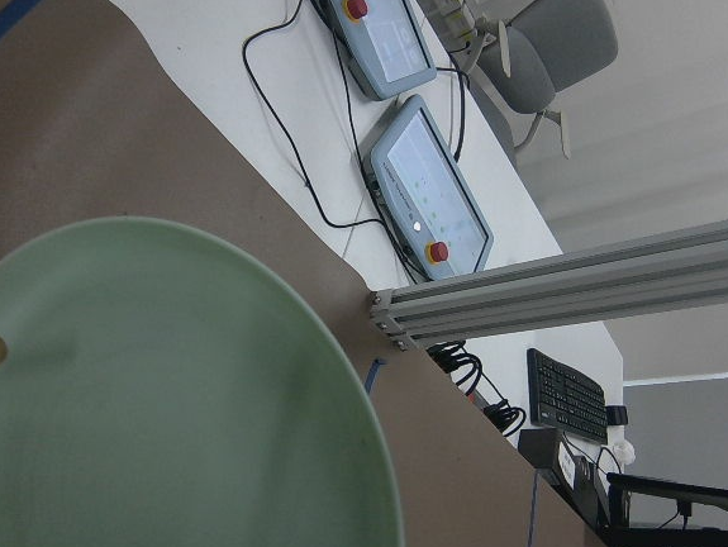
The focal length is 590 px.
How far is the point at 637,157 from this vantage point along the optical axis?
2469 mm

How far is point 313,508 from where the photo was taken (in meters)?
0.18

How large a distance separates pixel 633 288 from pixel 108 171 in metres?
0.39

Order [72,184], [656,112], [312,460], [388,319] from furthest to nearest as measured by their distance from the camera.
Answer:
[656,112]
[388,319]
[72,184]
[312,460]

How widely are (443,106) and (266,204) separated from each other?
2.188 feet

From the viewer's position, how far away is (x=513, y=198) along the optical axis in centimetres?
127.6

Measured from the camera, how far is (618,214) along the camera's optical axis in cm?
258.6

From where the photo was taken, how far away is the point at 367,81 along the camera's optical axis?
84.2 cm

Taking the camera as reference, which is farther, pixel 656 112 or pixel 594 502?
pixel 656 112

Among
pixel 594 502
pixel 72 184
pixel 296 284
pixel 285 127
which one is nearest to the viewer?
pixel 72 184

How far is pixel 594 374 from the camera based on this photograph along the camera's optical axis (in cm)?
152.6

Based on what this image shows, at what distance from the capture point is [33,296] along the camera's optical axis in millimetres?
195

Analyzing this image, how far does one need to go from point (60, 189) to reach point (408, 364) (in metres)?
0.39

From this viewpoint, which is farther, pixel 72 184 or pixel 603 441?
pixel 603 441

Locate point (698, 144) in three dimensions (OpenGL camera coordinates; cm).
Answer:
(132.3, 50.9, -234.4)

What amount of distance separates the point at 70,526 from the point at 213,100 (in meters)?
0.50

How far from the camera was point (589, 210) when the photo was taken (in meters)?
2.64

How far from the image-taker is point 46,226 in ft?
1.13

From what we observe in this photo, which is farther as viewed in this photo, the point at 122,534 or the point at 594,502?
the point at 594,502

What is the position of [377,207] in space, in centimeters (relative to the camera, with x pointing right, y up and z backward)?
(1.9, 9.3, -82.9)

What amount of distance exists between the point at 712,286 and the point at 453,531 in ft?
1.24

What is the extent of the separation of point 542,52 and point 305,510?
7.159ft

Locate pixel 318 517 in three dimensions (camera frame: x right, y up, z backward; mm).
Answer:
(-14, -76, -183)
